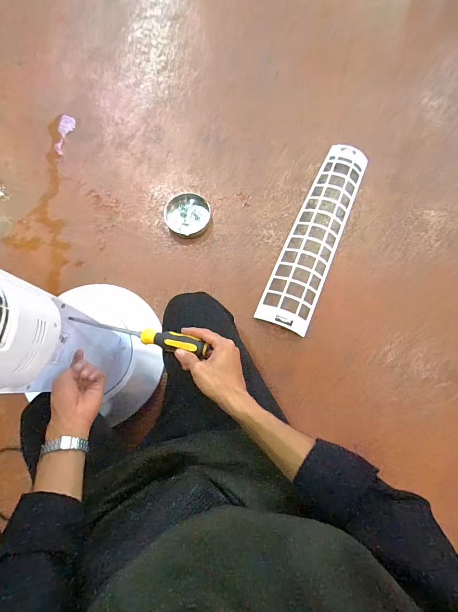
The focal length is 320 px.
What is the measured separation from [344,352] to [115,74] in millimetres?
1027

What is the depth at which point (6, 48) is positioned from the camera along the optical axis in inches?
37.15

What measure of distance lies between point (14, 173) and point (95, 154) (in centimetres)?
24.4

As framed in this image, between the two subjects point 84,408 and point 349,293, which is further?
point 349,293

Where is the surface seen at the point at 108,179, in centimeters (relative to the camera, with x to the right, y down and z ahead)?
(-33.0, -34.9, 86.8)

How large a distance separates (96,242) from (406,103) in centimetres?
97.2

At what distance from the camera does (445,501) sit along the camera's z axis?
75.7 centimetres

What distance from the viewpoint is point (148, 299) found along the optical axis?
2.643 ft

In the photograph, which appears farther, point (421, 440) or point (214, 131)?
point (214, 131)

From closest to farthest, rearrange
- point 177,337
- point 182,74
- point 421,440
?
point 177,337 < point 421,440 < point 182,74

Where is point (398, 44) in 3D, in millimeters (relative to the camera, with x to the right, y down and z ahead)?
(516, -796, 960)

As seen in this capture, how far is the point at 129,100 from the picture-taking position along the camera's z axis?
92.6 cm

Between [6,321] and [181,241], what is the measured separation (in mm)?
530

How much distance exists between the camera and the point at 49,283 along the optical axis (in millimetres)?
794

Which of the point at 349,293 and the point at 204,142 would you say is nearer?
the point at 349,293

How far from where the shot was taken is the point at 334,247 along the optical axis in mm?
815

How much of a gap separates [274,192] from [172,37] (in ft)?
2.048

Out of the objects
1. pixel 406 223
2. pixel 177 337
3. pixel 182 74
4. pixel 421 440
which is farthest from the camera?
pixel 182 74

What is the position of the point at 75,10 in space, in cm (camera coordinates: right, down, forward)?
(-48.0, -92.0, 98.5)

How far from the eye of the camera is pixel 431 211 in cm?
85.5

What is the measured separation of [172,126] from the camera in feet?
3.011

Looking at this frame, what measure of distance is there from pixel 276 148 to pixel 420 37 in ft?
1.852

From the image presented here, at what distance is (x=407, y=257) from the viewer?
82.2cm
